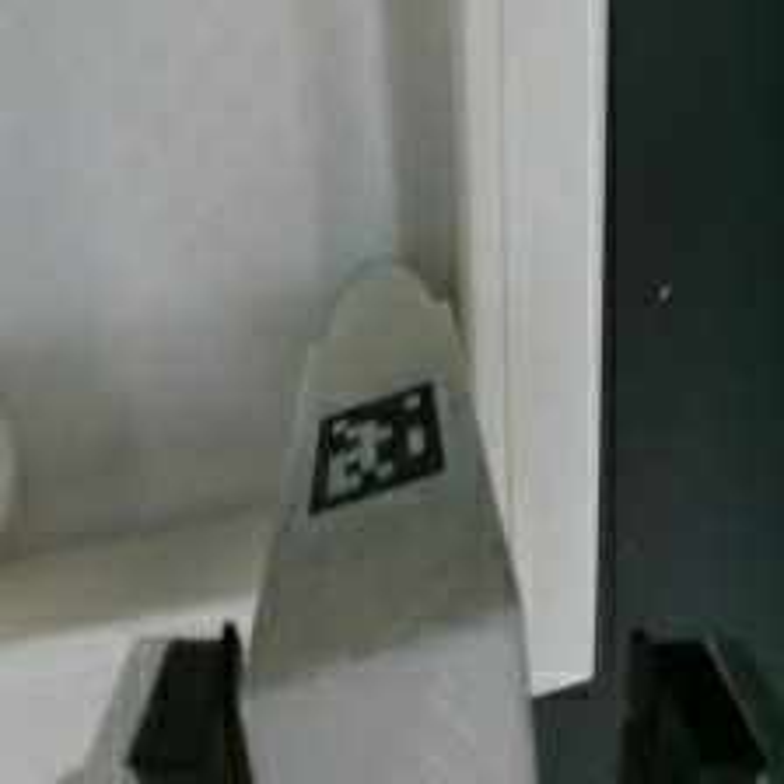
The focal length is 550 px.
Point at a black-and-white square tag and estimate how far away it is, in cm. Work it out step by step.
Location: (383, 446)
Edges: (316, 467), (439, 426)
Span in pixels = √((439 − 316)² + (467 − 426)²) = 130 px
Real span ≈ 2.0 cm
Depth = focal length × real span / span in pixels = 550 × 2.0 / 130 = 8.5 cm
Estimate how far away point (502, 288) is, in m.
0.115
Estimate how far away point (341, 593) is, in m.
0.066
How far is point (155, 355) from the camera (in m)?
0.140
